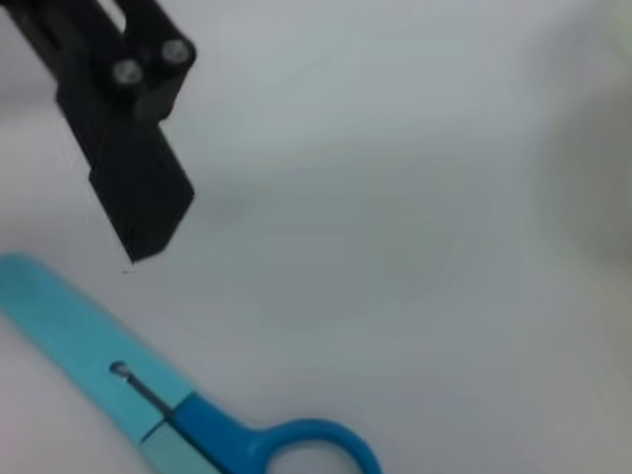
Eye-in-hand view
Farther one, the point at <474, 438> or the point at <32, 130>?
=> the point at <32, 130>
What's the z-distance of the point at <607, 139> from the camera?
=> 11.5 inches
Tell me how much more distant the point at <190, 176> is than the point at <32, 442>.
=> 1.9 inches
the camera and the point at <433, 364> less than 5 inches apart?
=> no
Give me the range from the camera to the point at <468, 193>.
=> 11.0 inches
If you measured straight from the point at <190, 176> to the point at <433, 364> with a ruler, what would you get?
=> 3.6 inches
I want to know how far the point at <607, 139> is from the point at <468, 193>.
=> 2.0 inches
